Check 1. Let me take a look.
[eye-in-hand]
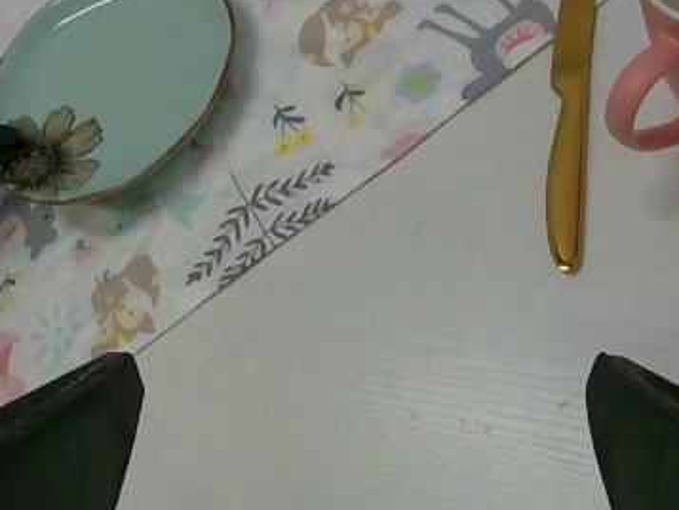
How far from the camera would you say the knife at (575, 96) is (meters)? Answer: 0.376
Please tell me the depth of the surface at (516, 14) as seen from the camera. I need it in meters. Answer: 0.413
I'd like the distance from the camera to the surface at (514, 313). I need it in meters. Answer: 0.351
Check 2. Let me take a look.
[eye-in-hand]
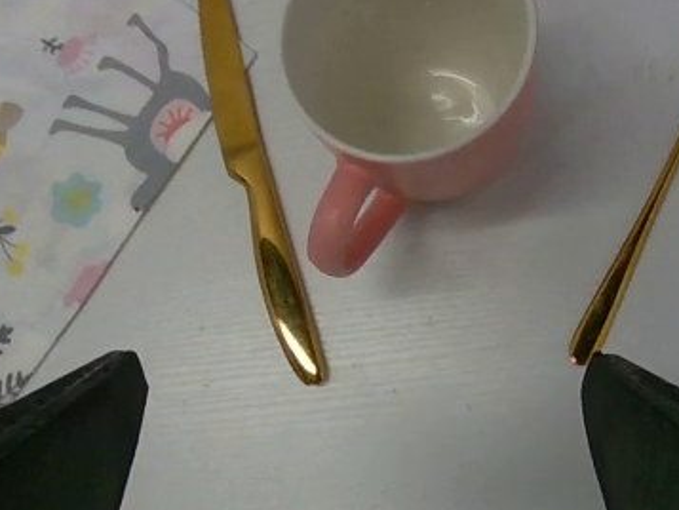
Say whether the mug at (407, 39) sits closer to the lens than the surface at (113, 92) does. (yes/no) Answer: Yes.
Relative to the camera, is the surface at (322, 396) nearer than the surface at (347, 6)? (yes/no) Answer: No.
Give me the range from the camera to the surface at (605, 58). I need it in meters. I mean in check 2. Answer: 0.314
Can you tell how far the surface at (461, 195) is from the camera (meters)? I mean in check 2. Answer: 0.313
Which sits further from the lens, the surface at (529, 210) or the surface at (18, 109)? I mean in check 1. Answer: surface at (18, 109)
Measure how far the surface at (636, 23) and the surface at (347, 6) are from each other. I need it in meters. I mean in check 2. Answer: 0.139
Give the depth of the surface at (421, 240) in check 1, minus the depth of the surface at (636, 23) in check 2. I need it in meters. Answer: 0.077
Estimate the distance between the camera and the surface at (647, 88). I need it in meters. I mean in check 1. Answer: 0.269
